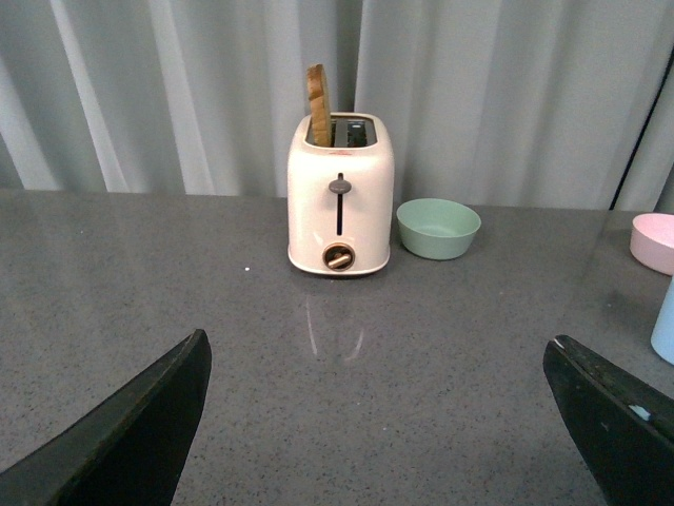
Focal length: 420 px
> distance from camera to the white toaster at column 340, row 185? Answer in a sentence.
Looking through the camera, the white toaster at column 340, row 185 is about 44.7 centimeters away.
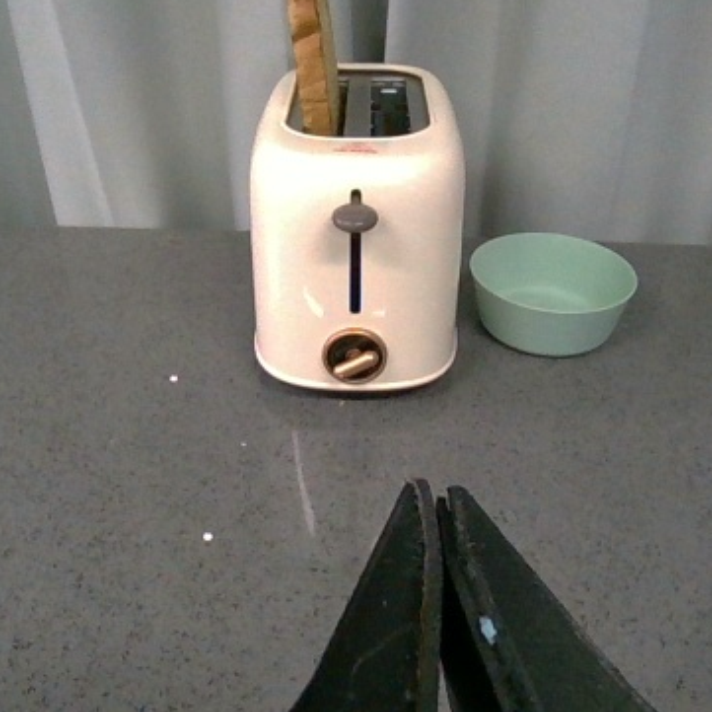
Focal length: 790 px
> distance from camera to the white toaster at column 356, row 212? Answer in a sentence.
Looking through the camera, the white toaster at column 356, row 212 is about 41.0 centimeters away.
